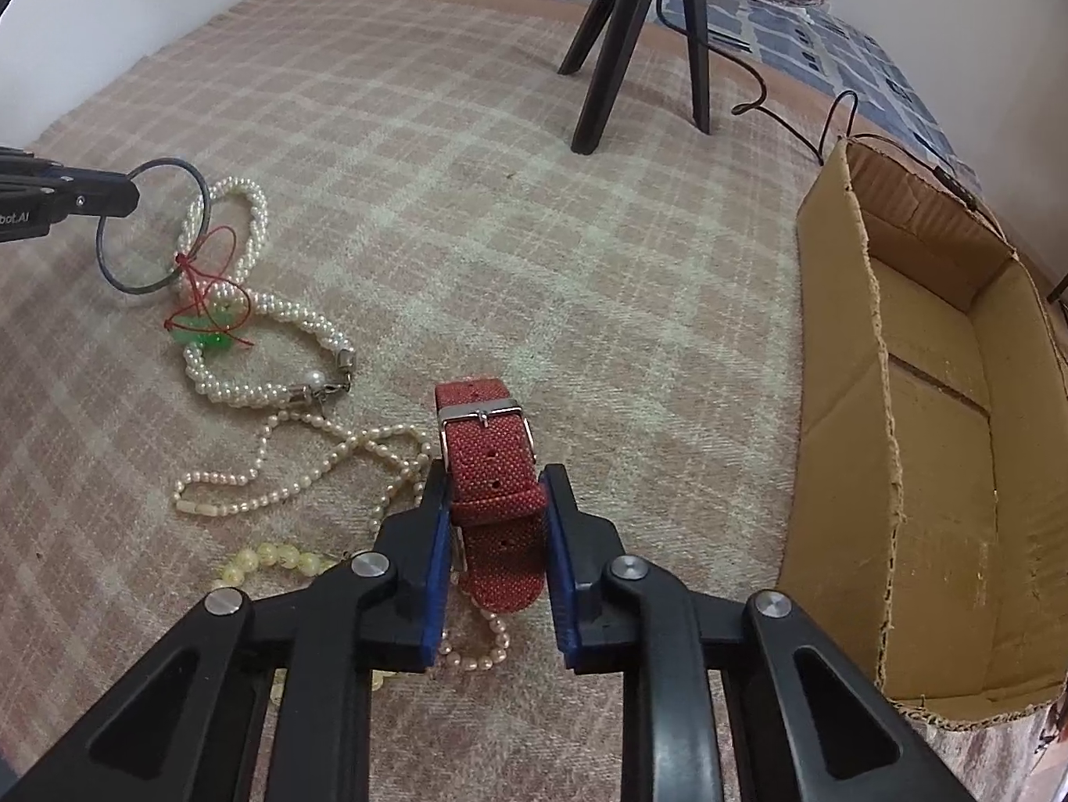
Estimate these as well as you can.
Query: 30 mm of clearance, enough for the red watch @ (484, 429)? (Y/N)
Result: Y
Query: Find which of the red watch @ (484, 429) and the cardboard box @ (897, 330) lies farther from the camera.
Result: I'd go with the cardboard box.
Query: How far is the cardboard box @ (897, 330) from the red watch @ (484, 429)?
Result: Approximately 23.7 cm.
